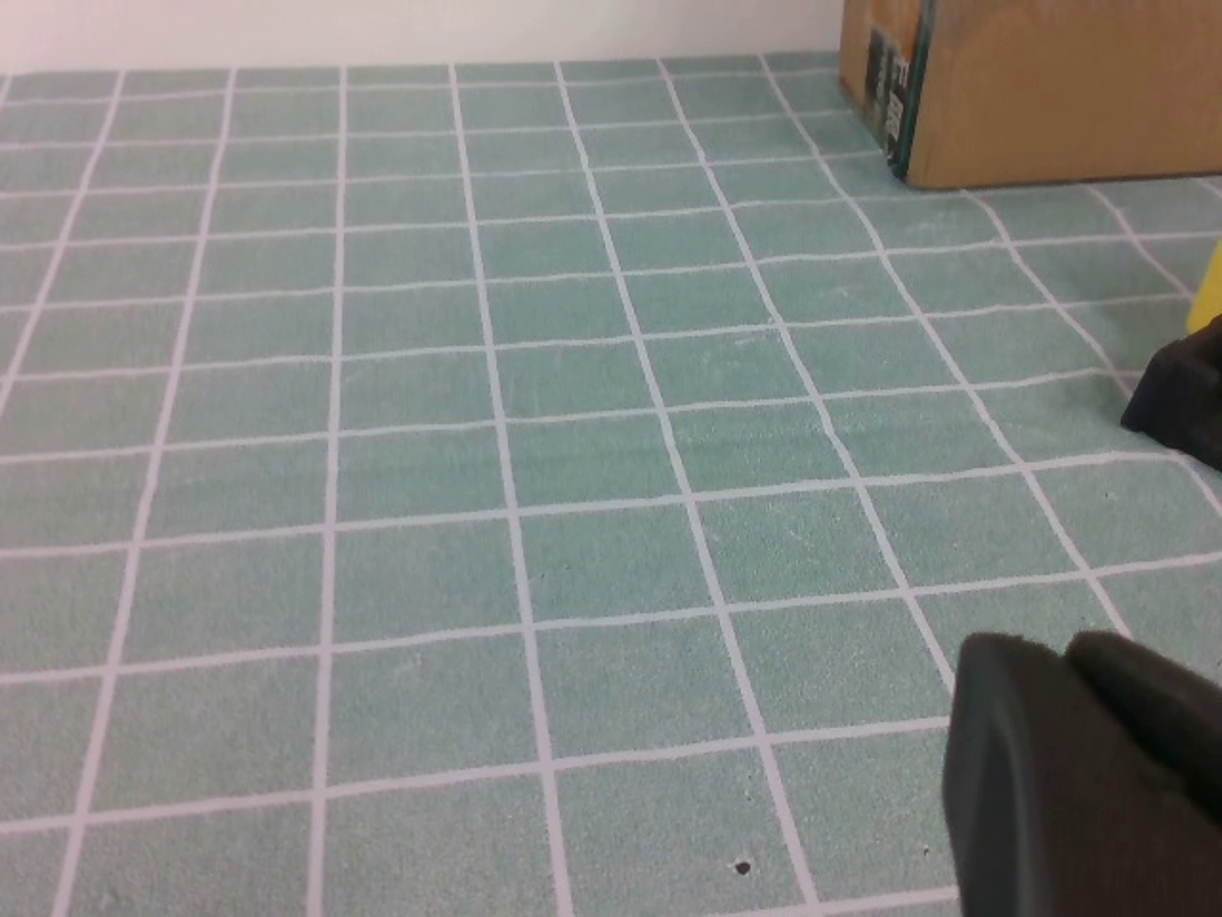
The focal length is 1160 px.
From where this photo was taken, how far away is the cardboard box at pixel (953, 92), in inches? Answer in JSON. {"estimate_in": 17.2}
